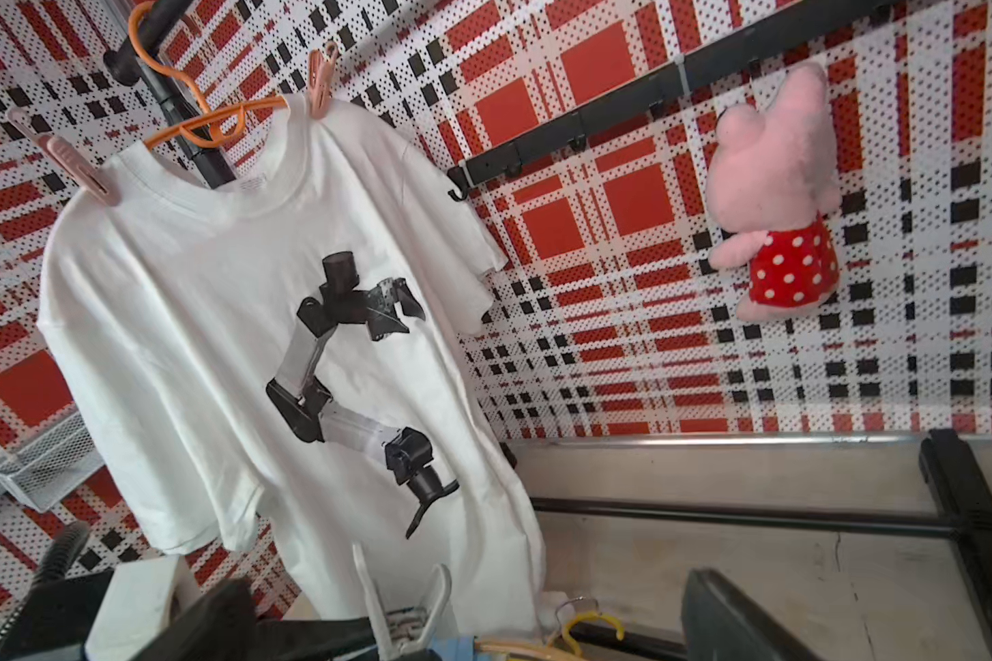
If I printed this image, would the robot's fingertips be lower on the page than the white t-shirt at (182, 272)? Yes.
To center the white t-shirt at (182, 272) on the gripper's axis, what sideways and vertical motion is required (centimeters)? The alignment correction needed for the white t-shirt at (182, 272) in the tool frame is 25.1 centimeters left and 3.4 centimeters down.
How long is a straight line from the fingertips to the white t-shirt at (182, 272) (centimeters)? Measured at the fingertips, my distance to the white t-shirt at (182, 272) is 41.4 centimeters.
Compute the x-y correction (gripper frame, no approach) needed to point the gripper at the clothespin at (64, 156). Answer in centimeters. The sideways and vertical offset from the gripper's axis to the clothespin at (64, 156) is 29.7 centimeters left and 5.8 centimeters up.
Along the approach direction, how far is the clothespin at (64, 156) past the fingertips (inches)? Along the tool axis, the clothespin at (64, 156) sits beyond the tool tip by 11.7 inches.
